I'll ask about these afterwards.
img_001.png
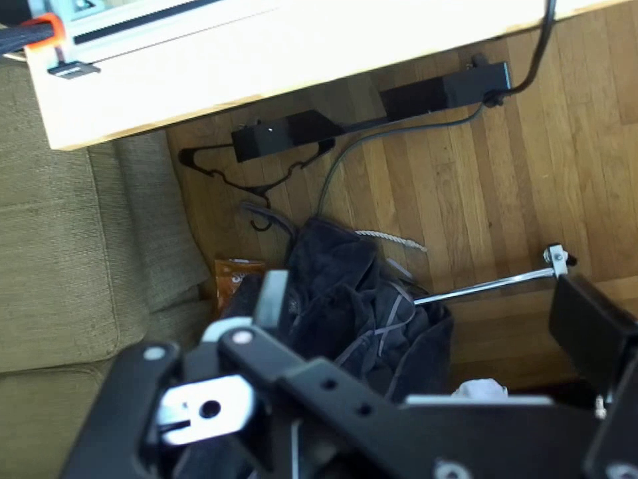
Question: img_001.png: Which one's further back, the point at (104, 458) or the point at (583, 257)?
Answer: the point at (583, 257)

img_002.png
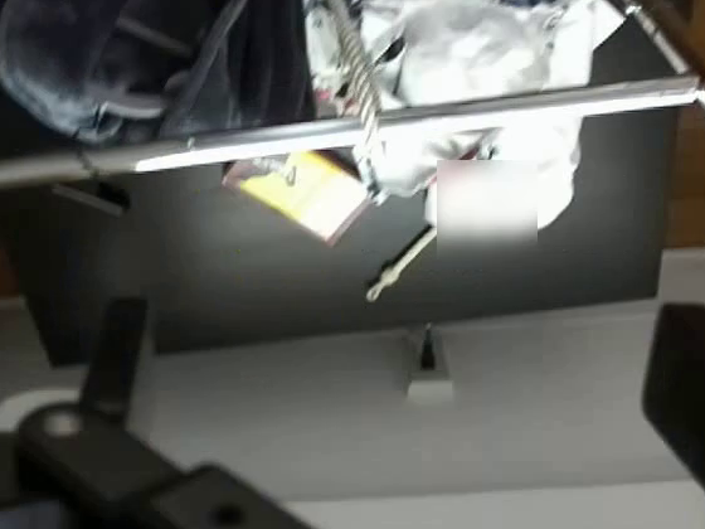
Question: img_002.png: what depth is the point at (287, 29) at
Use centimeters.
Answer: 95.7 centimetres

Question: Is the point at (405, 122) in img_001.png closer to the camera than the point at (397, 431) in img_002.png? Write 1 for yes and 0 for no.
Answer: 1

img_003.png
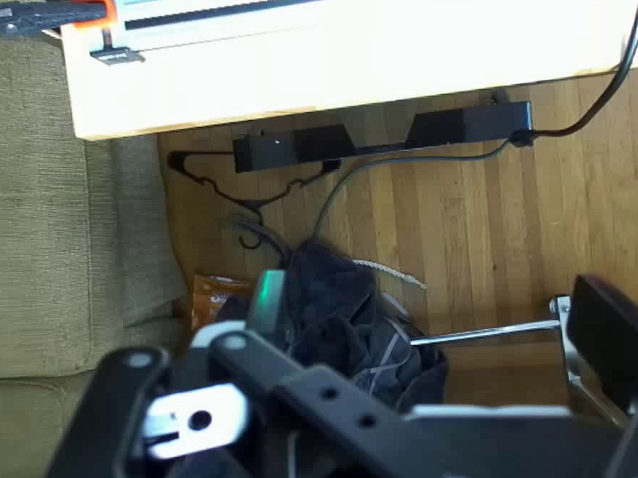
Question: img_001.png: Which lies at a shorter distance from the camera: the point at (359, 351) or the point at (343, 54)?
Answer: the point at (343, 54)

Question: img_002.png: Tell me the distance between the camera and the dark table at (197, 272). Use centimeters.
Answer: 143.7 centimetres

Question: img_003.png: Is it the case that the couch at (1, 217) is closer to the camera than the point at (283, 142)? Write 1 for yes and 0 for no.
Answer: 1

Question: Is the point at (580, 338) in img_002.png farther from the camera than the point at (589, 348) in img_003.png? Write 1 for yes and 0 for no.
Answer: 1

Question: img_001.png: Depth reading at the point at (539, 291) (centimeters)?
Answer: 121.3 centimetres

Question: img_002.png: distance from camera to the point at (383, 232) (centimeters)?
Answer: 140.6 centimetres

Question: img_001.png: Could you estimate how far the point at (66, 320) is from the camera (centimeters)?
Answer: 87.0 centimetres

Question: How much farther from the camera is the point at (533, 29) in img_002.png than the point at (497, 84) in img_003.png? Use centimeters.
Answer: 57.3 centimetres

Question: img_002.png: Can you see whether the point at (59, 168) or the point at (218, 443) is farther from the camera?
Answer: the point at (218, 443)

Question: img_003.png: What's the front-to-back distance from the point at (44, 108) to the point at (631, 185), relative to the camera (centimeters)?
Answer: 37.5 centimetres

